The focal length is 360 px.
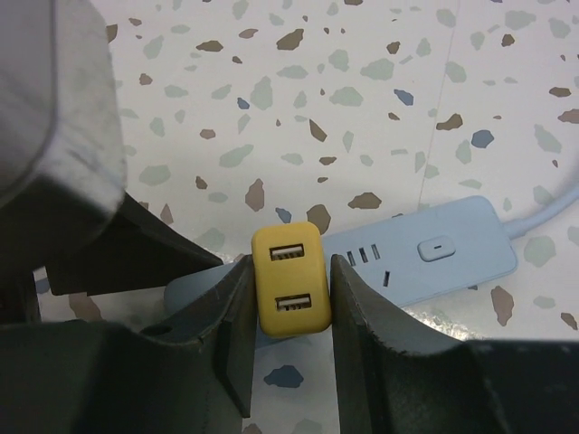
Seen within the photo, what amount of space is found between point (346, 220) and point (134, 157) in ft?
0.41

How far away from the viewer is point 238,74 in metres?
0.22

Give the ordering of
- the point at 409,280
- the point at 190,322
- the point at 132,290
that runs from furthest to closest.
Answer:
the point at 132,290 > the point at 409,280 > the point at 190,322

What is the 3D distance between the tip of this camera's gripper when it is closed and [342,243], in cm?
2.8

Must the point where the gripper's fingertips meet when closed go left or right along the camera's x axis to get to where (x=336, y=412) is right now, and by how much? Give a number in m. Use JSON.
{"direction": "right", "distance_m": 0.020}

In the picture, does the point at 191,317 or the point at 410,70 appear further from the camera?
the point at 410,70

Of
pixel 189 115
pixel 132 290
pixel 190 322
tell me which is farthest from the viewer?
pixel 189 115

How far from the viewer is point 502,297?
0.18 metres

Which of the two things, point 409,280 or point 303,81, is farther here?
point 303,81

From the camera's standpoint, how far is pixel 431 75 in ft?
0.71

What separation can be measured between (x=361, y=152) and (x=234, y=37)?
112 millimetres

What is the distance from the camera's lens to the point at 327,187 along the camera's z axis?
19.7 centimetres

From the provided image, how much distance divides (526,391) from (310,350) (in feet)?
0.50

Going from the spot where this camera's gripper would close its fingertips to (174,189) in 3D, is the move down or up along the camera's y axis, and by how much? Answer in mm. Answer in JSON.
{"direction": "up", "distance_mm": 36}

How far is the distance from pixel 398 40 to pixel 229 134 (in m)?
0.12

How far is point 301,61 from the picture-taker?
0.721ft

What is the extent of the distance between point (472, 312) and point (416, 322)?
117mm

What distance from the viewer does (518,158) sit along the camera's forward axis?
0.20 meters

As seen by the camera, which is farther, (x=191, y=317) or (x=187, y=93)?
(x=187, y=93)

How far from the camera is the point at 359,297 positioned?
9.8 centimetres

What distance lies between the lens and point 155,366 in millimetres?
47

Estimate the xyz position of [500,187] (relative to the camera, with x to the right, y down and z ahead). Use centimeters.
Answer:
(11.3, -1.9, 19.6)

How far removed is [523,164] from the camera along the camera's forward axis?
0.20 m

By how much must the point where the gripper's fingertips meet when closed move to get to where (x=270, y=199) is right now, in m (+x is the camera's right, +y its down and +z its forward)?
(-0.013, -0.031, 0.046)

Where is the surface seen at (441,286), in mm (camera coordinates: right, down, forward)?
(65, 28, 158)

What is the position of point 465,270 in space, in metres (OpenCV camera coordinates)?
(0.077, 0.022, 0.161)

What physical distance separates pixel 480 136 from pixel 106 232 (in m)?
0.20
